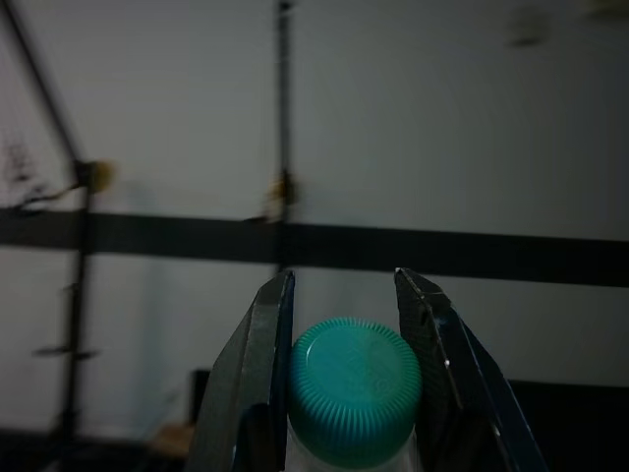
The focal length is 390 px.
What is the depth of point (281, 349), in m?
0.08
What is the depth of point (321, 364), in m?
0.08
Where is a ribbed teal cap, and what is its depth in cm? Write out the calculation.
Pixel: (355, 387)
Endpoints: (290, 392), (420, 392)
Span in pixels = 420 − 290 = 130 px
True span ≈ 2.5 cm
Depth = focal length × true span / span in pixels = 390 × 2.5 / 130 = 7.5 cm
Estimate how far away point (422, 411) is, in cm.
7.9
